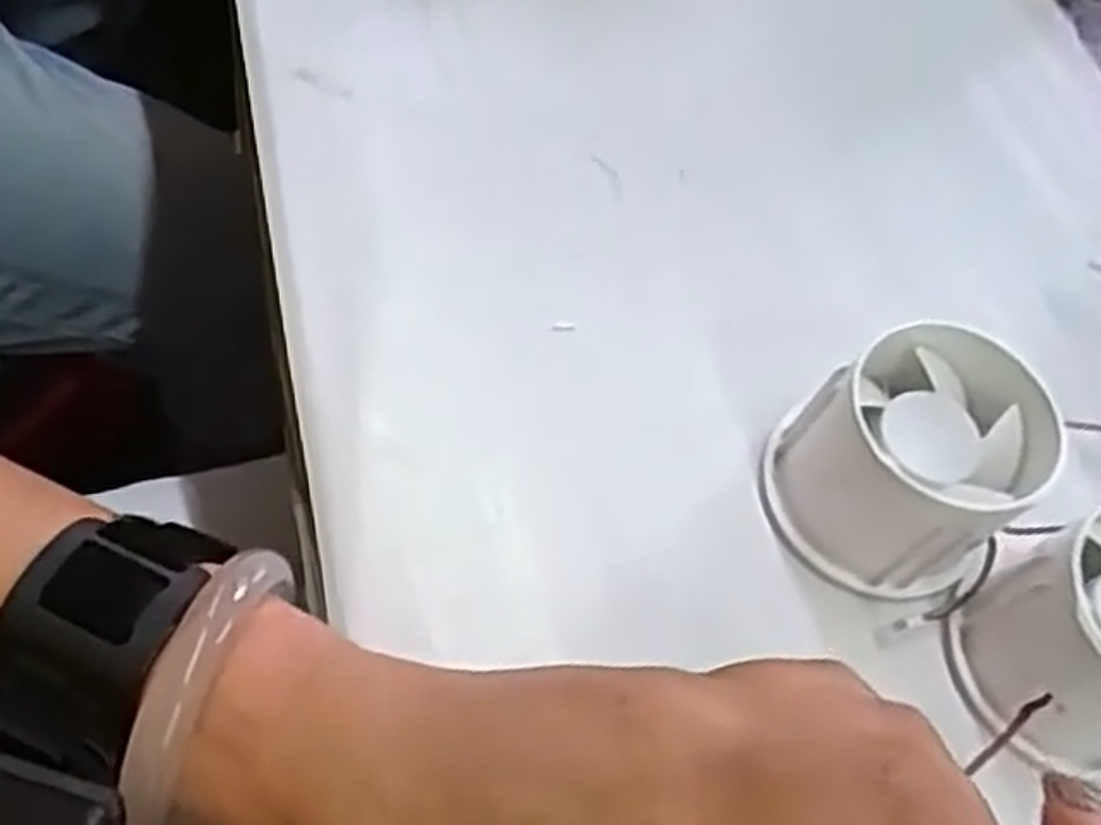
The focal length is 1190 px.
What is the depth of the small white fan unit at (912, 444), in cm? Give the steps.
Opposite edges: (809, 567), (1020, 358)
Actual size ≈ 7.5 cm
Size in the image = √((1020 − 809)² + (567 − 358)²) = 297 px
Depth = focal length × actual size / size in the image = 1190 × 7.5 / 297 = 30.1 cm
